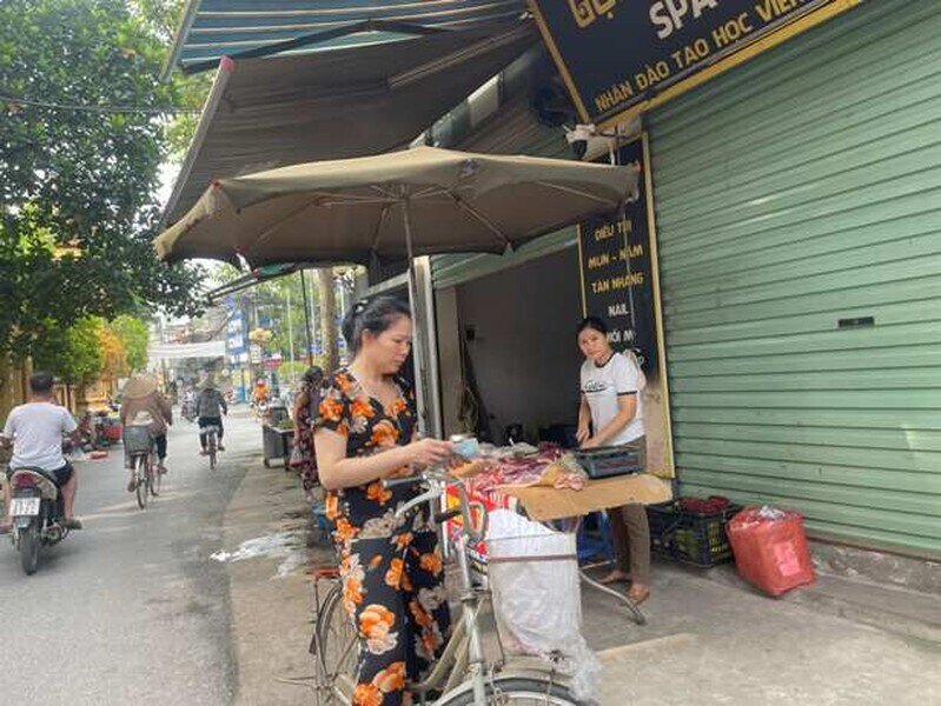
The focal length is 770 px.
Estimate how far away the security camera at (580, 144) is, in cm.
567.4
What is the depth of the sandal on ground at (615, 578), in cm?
461.3
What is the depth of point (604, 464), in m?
3.463
